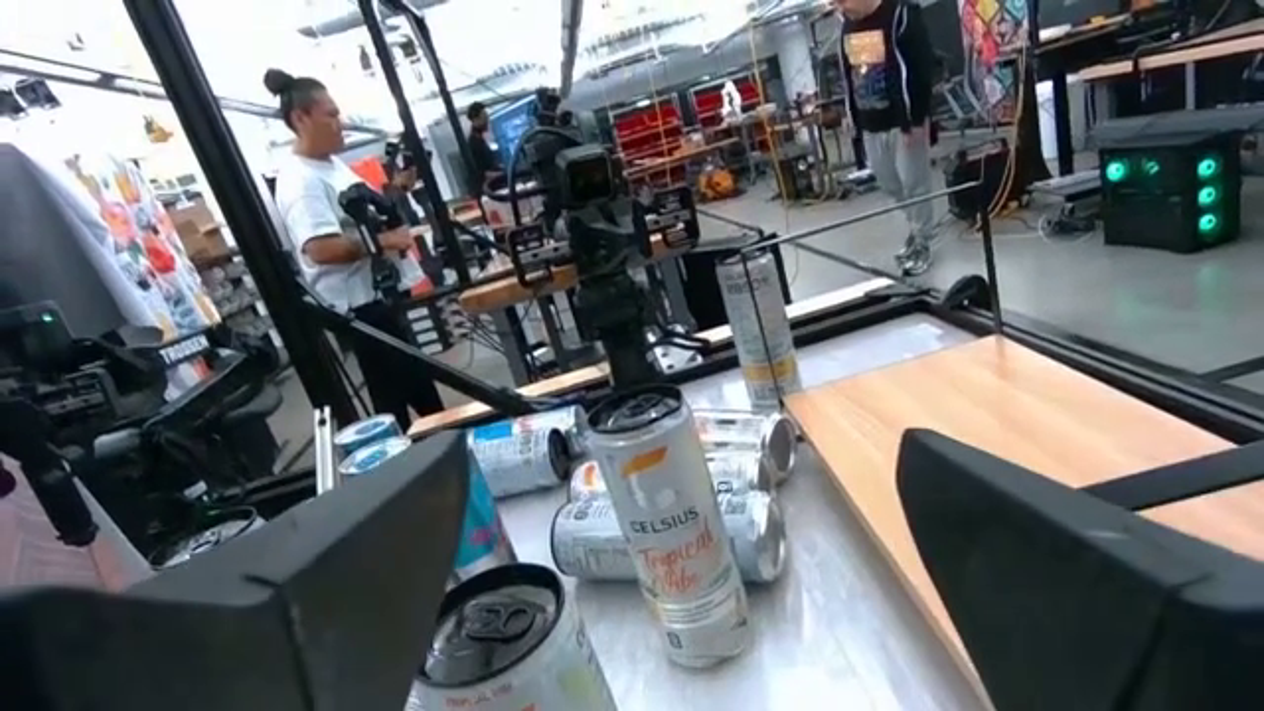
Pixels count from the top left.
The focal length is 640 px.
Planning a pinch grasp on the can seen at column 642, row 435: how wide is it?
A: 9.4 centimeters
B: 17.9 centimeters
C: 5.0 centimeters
C
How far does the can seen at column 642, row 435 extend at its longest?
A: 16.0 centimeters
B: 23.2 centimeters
A
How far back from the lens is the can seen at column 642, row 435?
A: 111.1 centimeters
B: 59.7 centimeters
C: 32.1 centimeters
C
